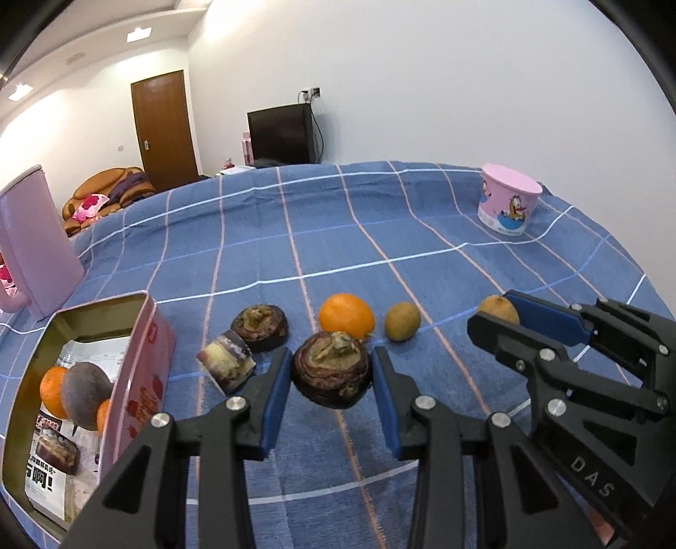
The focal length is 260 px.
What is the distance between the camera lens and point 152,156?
2863mm

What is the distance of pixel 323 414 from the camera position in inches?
5.54

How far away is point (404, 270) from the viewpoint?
0.247 metres

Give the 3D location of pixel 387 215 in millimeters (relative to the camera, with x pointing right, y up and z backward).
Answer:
(80, 104, -349)

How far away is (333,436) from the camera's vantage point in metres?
0.129

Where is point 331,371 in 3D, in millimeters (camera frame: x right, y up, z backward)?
(0, -35, -105)

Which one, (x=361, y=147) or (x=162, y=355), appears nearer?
(x=162, y=355)

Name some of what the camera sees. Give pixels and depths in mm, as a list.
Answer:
- cloth [422,237]: 297 mm
- dark purple fruit [331,368]: 106 mm

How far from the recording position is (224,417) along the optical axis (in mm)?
69

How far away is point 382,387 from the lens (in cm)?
9.0

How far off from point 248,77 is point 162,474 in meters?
2.619

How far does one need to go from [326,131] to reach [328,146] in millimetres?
98

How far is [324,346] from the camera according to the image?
4.43 inches

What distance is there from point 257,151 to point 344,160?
32.60 inches

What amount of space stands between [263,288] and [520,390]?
9.06 inches

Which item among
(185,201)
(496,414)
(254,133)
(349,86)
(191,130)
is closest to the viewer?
(496,414)

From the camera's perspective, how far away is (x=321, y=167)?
357 mm

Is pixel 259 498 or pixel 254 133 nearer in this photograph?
pixel 259 498
